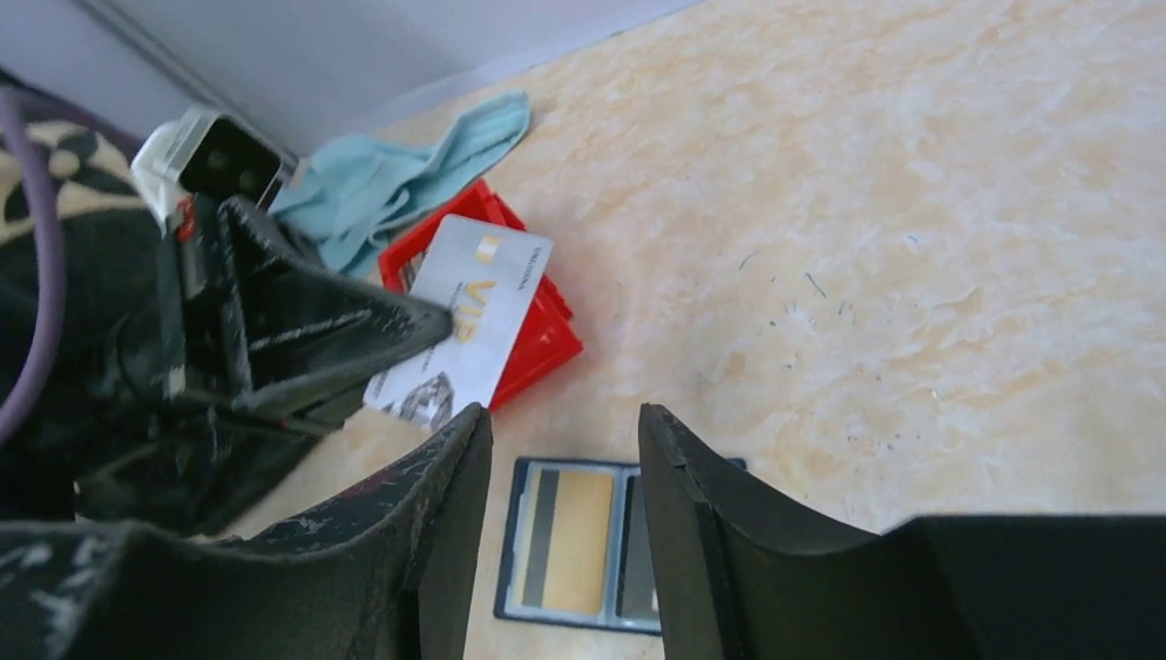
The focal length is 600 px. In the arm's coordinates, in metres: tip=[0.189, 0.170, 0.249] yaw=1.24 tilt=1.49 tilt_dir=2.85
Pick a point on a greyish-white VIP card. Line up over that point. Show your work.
Greyish-white VIP card: at (479, 275)
Going straight down, the gripper lands at: (782, 595)
Error right in the picture ≈ -0.056 m
Error up in the picture ≈ 0.088 m
Picture right, in the arm's axes = (cos(yaw), sin(yaw)) = (cos(1.24), sin(1.24)) = (0.325, 0.946)
Picture up, in the arm's axes = (-sin(yaw), cos(yaw)) = (-0.946, 0.325)
Move = error right × picture right + error up × picture up = -0.056 × (0.325, 0.946) + 0.088 × (-0.946, 0.325) = (-0.101, -0.024) m
New position = tip + move = (0.189, 0.170) + (-0.101, -0.024) = (0.088, 0.146) m
Distance to move = √((-0.101)² + (-0.024)²) = 0.104 m
Already lined up (within 0.02 m)? 0.104 ≥ 0.02, so no
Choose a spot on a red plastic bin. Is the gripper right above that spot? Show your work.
Red plastic bin: at (547, 344)
Going straight down, the gripper lands at: (782, 595)
Error right in the picture ≈ -0.123 m
Error up in the picture ≈ 0.174 m
Picture right, in the arm's axes = (cos(yaw), sin(yaw)) = (cos(1.24), sin(1.24)) = (0.325, 0.946)
Picture up, in the arm's axes = (-sin(yaw), cos(yaw)) = (-0.946, 0.325)
Move = error right × picture right + error up × picture up = -0.123 × (0.325, 0.946) + 0.174 × (-0.946, 0.325) = (-0.205, -0.060) m
New position = tip + move = (0.189, 0.170) + (-0.205, -0.060) = (-0.016, 0.110) m
Distance to move = √((-0.205)² + (-0.060)²) = 0.214 m
Lined up (within 0.02 m)? 0.214 ≥ 0.02, so no
